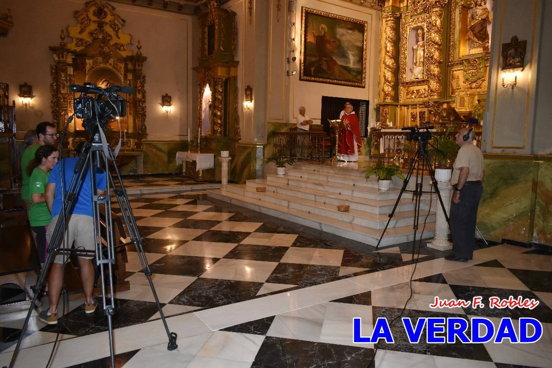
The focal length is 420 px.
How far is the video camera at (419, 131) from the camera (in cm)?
457.8
